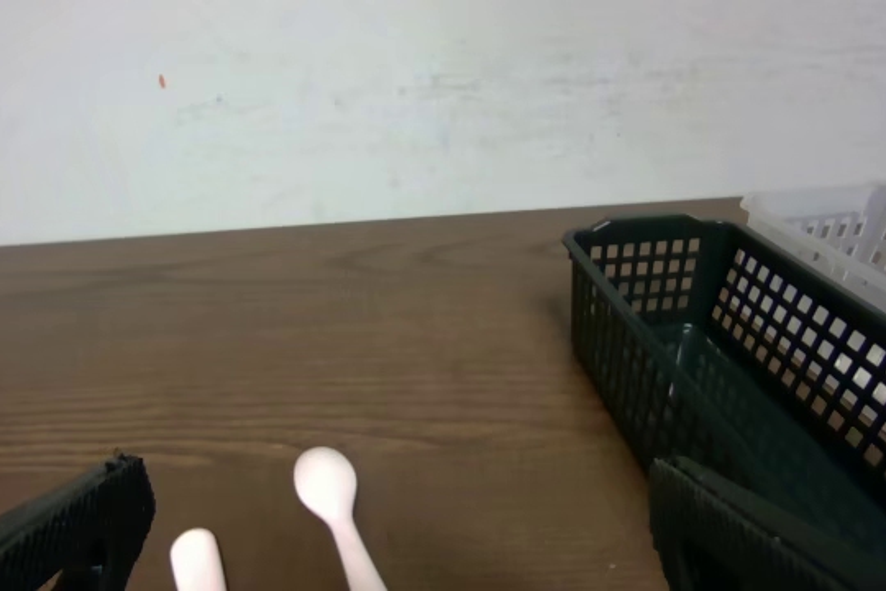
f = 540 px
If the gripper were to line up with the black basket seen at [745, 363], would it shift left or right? Right
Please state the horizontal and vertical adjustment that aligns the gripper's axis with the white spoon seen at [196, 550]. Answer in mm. Left: 99mm and down: 161mm
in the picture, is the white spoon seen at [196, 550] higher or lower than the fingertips Lower
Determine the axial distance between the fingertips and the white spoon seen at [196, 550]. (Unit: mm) 113mm
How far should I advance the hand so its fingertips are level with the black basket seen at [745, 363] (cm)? 23.0cm
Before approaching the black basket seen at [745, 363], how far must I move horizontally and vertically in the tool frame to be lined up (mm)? Right: 238mm and down: 125mm
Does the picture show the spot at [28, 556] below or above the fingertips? Below
